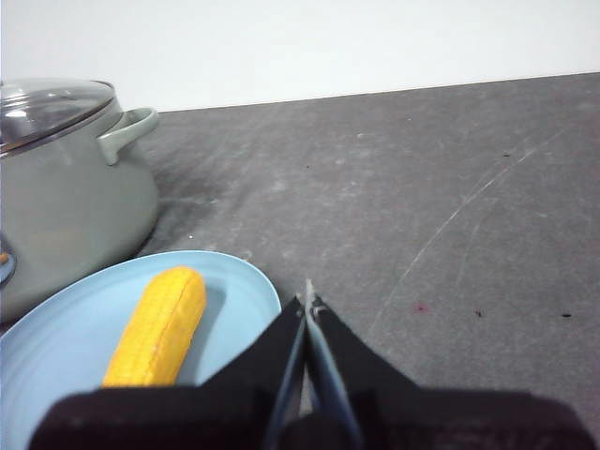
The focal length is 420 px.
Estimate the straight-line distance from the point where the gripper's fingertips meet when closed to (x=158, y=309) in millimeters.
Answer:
170

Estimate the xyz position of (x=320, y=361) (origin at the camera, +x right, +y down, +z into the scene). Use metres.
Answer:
(0.003, 0.032, 0.098)

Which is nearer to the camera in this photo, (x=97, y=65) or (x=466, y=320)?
(x=466, y=320)

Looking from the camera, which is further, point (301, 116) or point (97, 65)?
point (97, 65)

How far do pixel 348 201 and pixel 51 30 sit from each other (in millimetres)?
699

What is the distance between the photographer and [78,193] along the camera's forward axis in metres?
0.323

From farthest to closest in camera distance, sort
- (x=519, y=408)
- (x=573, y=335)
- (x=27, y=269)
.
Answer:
1. (x=27, y=269)
2. (x=573, y=335)
3. (x=519, y=408)

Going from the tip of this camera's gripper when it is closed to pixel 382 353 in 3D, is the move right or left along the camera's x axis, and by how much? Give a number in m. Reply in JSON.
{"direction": "right", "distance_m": 0.047}

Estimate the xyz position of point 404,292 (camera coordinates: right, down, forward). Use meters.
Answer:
(0.071, 0.050, 0.308)

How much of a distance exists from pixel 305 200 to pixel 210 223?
4.00 inches

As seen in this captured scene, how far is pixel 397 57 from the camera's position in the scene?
2.253 feet

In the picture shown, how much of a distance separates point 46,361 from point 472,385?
28.0cm

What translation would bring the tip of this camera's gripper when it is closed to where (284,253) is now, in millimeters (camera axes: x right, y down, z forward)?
(-20, 1, 239)

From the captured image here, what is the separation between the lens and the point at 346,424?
0.246 feet

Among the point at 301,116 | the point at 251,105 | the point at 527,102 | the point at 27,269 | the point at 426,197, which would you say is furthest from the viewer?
the point at 251,105

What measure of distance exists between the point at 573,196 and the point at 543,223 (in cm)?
5.4

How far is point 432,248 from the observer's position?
34.4 centimetres

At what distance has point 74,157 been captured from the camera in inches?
12.50

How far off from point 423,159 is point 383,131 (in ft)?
0.359

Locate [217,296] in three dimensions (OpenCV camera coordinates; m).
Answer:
(-0.071, 0.057, 0.331)

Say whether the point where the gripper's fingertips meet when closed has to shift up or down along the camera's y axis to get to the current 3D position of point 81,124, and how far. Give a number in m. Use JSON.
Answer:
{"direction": "up", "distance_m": 0.102}

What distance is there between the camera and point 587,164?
41.6 centimetres

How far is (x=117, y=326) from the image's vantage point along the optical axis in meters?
0.318

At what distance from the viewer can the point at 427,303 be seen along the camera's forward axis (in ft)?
0.970

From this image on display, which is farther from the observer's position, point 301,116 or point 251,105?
point 251,105

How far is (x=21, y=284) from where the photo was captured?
31.1cm

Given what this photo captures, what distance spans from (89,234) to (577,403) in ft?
1.127
